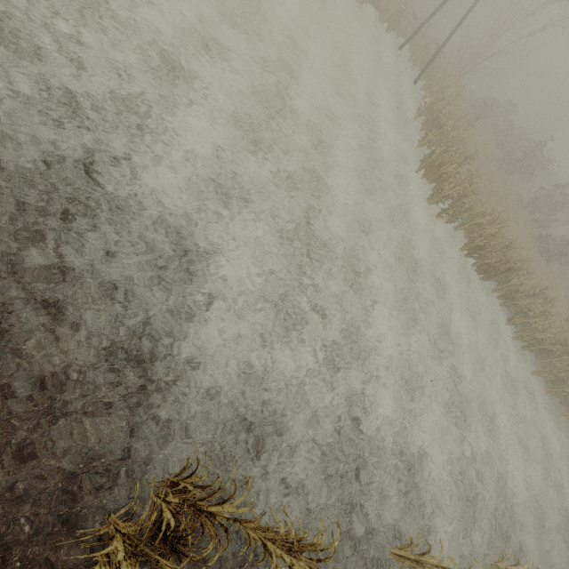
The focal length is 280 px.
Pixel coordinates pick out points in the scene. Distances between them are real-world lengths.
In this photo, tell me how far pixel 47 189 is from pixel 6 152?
2.41ft

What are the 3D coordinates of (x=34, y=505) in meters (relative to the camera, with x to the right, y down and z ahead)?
(-2.80, 2.48, 3.19)

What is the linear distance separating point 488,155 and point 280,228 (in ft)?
95.8

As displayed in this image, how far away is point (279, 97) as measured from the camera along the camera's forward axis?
9805 mm

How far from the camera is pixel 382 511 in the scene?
595 centimetres

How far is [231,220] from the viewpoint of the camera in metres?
6.50

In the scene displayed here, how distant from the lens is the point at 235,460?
4.63 m

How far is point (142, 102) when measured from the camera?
6.24 metres

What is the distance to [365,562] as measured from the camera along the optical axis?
5.30 metres

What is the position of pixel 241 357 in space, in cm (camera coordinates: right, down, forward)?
(-82, 139, 538)

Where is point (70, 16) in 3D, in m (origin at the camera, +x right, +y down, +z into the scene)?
(-4.48, -5.62, 5.96)

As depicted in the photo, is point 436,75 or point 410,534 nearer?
point 410,534

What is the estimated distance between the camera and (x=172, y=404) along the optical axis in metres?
4.39

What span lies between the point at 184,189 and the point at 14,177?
2.65 m

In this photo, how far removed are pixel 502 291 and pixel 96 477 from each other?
1718 cm

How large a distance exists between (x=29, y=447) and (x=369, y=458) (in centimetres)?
600

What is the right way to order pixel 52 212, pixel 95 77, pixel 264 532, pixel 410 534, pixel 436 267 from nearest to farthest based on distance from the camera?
pixel 264 532 → pixel 52 212 → pixel 95 77 → pixel 410 534 → pixel 436 267

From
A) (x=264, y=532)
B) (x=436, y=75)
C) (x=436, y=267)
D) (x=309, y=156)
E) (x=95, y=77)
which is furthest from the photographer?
(x=436, y=75)

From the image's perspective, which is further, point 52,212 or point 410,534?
point 410,534

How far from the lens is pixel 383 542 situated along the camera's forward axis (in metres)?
5.68

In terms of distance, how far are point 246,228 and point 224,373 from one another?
3324 mm

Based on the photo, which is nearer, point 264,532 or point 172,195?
point 264,532

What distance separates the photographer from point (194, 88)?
7.42 meters
